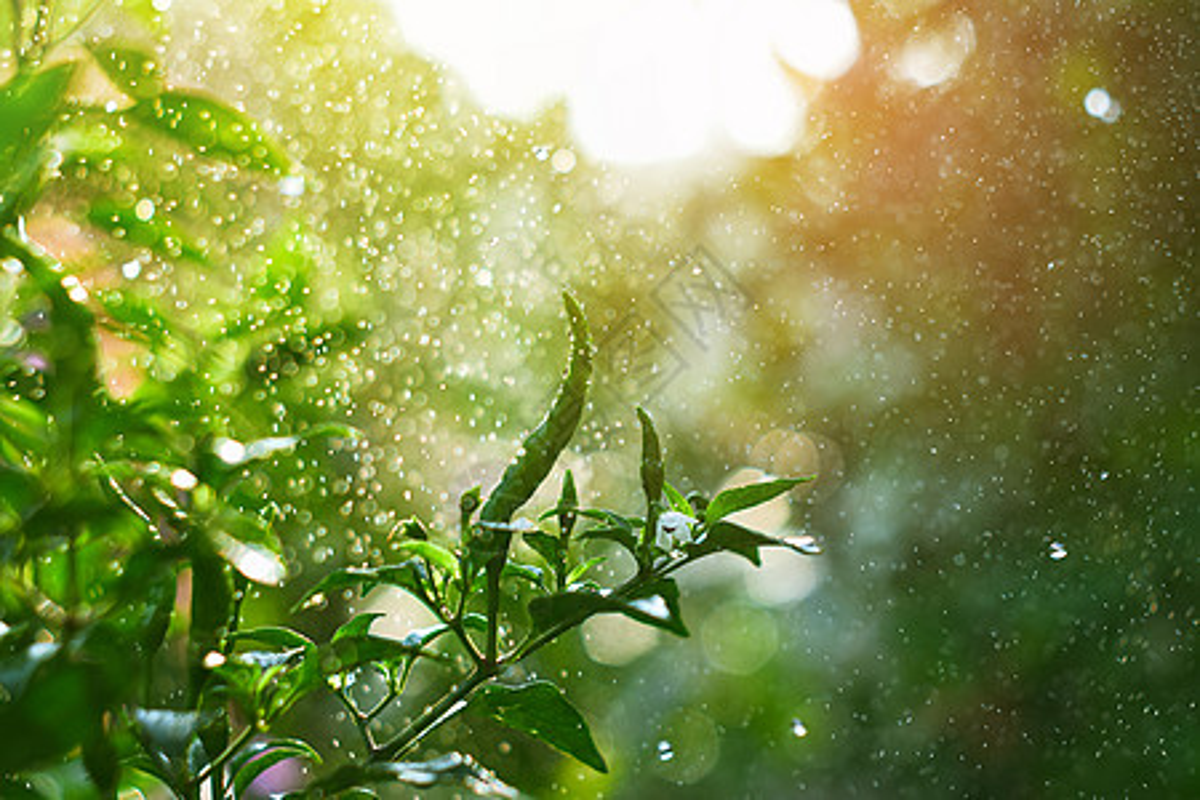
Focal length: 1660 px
The green chili pepper at x=534, y=462 has a depth from the camera of 393 mm.
Based on the photo, the length of the green chili pepper at x=534, y=462 is estimated at 85 mm.
